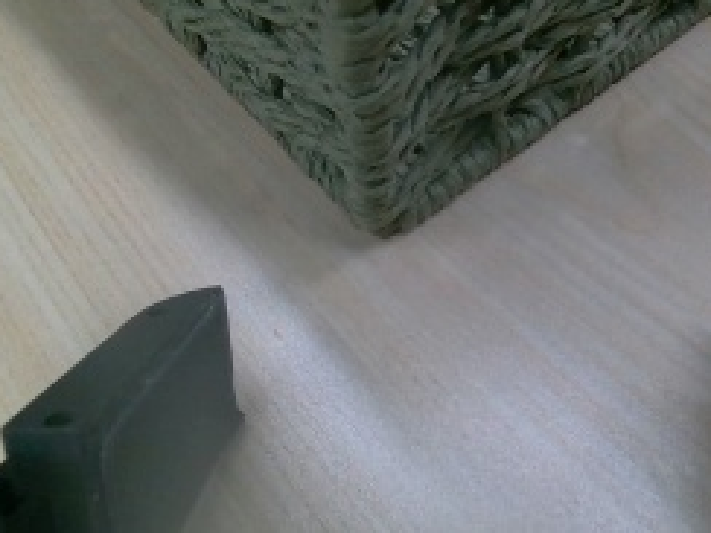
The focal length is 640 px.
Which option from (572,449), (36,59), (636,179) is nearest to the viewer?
(572,449)

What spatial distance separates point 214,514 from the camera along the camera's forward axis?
0.10 m

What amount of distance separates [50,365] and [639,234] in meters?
0.11

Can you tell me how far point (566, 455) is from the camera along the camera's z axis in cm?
9.8

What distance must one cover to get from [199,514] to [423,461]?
0.118ft

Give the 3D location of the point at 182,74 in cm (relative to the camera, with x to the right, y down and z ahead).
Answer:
(-3.8, -4.3, 15.0)

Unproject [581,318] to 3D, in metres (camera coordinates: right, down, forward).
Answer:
(0.041, 0.009, 0.110)

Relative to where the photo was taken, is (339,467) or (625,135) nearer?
(339,467)

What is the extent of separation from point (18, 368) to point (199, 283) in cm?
3.3

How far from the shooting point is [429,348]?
111 mm

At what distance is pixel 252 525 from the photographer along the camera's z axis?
0.10 meters

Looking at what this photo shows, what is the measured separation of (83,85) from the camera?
15.1cm

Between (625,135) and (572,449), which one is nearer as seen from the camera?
(572,449)

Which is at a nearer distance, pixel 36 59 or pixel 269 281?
pixel 269 281

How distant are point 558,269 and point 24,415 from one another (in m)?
0.09

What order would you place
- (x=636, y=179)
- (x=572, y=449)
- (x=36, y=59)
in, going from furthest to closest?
(x=36, y=59) > (x=636, y=179) > (x=572, y=449)

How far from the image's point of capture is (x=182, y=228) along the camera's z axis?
0.13 meters

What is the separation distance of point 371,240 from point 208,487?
2.06 inches

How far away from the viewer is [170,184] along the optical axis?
5.26 inches

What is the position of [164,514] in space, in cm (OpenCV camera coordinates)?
(-2.1, 2.8, 7.4)

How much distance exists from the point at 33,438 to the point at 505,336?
0.07m

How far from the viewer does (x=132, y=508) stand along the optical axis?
0.07 metres

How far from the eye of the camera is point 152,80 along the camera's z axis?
0.15 meters
